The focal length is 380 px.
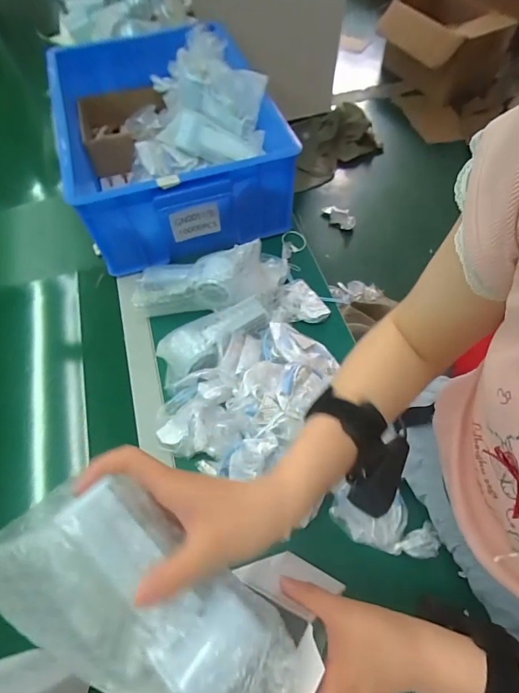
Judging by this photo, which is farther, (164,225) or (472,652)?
(164,225)

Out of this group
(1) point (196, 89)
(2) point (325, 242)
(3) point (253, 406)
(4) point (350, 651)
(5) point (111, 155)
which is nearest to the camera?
(4) point (350, 651)

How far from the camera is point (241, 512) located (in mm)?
239

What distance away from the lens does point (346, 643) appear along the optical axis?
25.4cm

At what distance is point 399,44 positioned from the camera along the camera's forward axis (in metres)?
2.249

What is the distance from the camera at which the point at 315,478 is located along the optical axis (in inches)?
10.51

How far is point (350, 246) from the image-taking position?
1786mm

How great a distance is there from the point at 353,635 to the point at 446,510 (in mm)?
179

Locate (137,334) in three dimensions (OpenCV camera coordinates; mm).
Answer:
(-197, -19, 613)

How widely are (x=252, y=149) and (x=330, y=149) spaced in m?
1.458

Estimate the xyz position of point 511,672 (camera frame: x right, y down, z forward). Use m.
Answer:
(0.170, 0.219, 0.256)

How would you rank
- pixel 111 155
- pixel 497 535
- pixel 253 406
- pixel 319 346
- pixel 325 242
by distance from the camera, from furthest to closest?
pixel 325 242 > pixel 111 155 > pixel 319 346 > pixel 253 406 > pixel 497 535

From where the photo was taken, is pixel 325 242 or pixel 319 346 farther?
pixel 325 242

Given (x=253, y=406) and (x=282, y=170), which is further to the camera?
(x=282, y=170)

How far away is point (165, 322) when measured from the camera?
61.8 centimetres

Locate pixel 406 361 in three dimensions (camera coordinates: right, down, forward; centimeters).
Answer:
(12.6, 1.3, 32.7)

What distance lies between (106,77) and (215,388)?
719mm

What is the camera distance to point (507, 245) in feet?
0.660

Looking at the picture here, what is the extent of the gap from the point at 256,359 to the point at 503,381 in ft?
1.105

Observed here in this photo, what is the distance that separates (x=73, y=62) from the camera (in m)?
0.749

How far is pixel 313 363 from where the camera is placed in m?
0.511

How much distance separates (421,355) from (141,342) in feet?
1.455

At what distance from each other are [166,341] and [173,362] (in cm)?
3.0
